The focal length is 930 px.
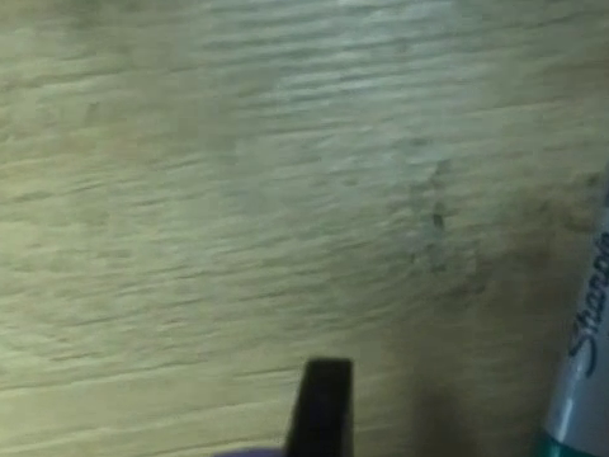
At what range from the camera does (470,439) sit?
224mm

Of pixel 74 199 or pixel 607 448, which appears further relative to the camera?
pixel 74 199

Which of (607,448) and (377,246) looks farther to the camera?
(377,246)

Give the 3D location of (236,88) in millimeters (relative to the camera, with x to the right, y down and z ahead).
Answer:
(-15, -33, 227)

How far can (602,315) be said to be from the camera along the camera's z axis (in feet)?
0.65

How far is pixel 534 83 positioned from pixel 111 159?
0.10m

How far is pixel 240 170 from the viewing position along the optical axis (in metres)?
0.23

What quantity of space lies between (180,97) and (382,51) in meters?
0.05

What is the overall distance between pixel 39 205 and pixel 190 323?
0.05 metres

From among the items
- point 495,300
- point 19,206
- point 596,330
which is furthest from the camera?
point 19,206

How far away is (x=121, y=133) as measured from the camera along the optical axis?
0.23 meters

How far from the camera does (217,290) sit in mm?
232

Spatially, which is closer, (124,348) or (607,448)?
(607,448)

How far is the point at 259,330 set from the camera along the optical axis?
23.1 centimetres

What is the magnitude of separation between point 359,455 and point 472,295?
0.162 feet

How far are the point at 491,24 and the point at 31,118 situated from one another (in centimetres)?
11.3

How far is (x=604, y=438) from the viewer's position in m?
0.20

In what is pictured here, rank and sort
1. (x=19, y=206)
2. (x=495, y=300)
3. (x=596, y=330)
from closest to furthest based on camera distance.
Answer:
1. (x=596, y=330)
2. (x=495, y=300)
3. (x=19, y=206)

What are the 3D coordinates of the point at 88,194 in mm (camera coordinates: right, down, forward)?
(-52, -8, 237)

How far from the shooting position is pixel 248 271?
23.1 centimetres

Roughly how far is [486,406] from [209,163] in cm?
9.0

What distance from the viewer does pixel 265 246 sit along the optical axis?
9.03 inches

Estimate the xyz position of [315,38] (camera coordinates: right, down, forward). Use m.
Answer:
(0.003, -0.044, 0.223)
